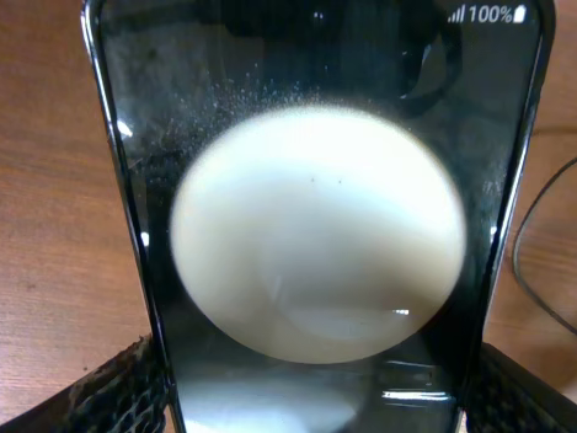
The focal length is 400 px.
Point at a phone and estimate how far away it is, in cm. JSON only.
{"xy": [319, 121], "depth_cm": 6.9}
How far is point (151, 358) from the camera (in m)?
0.08
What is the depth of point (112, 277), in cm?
34.8
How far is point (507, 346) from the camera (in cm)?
41.8
